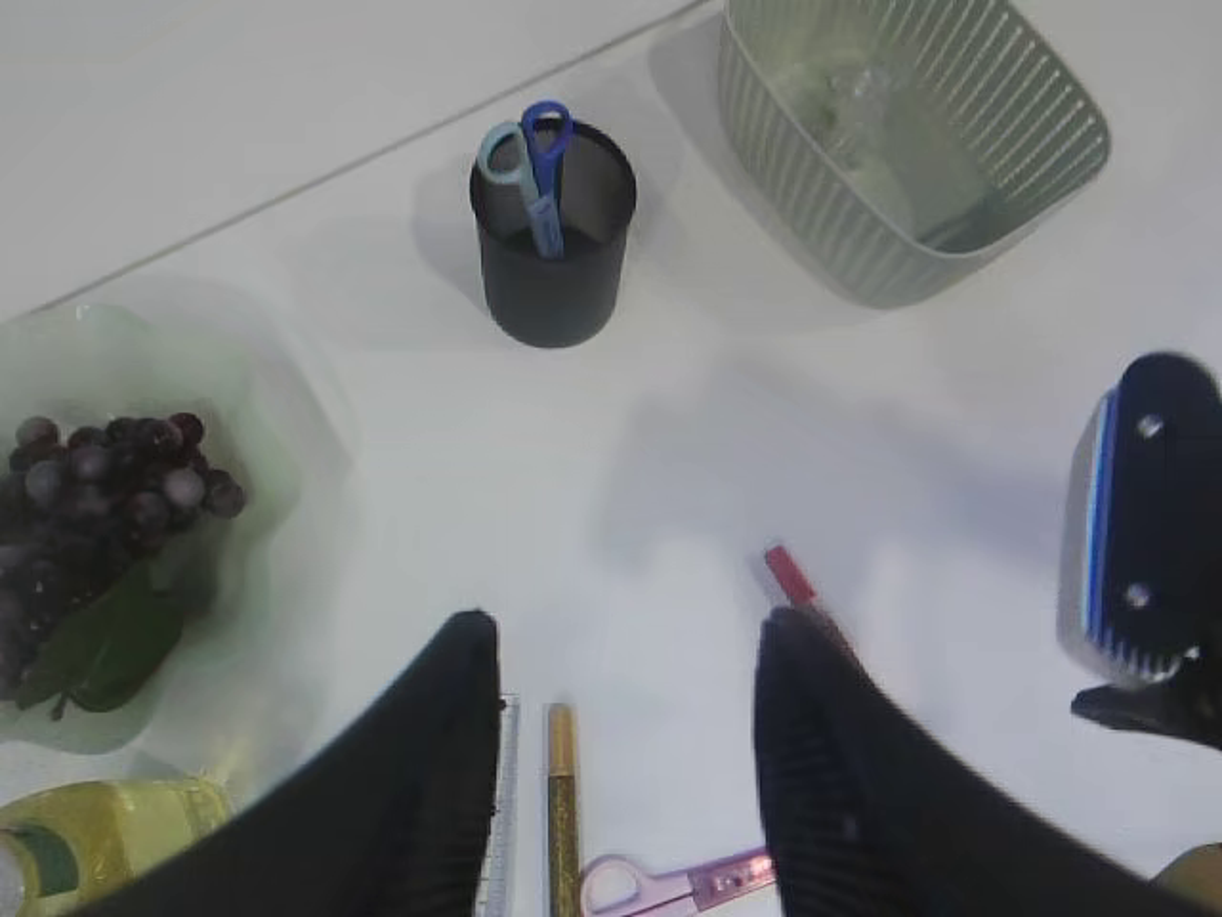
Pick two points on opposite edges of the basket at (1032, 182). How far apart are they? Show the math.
Actual size ≈ 20.7 cm
Opposite edges: (732, 154), (1108, 154)
Size in pixels = 1108 - 732 = 376 px
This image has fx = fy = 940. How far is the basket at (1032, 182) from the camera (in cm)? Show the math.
Depth = focal length · actual size / size in pixels = 940 · 20.7 / 376 = 51.8 cm
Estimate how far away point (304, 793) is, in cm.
7.8
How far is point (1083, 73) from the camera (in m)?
0.638
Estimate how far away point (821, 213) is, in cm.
52.8
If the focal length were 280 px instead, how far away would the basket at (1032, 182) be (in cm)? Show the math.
Depth = focal length · actual size / size in pixels = 280 · 20.7 / 376 = 15.4 cm
